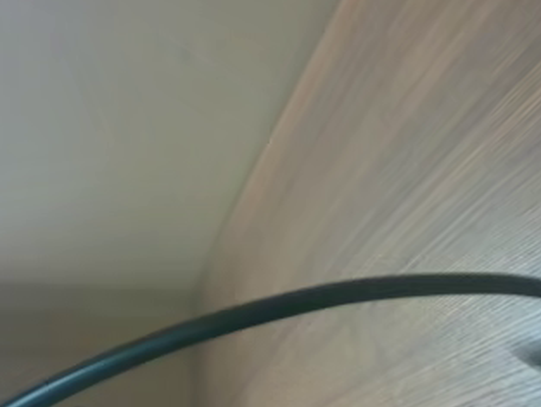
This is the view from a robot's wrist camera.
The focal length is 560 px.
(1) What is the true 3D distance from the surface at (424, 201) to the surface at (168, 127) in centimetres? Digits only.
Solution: 40
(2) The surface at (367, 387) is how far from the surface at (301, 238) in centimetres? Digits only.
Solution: 19
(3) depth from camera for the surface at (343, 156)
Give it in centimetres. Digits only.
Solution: 49
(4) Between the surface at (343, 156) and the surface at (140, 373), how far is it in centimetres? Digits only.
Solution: 66
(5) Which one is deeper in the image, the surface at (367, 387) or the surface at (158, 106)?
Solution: surface at (158, 106)
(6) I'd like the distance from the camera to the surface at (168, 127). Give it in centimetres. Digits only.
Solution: 69
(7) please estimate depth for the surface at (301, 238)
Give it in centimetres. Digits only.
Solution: 57
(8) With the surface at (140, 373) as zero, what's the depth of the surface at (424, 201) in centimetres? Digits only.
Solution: -63
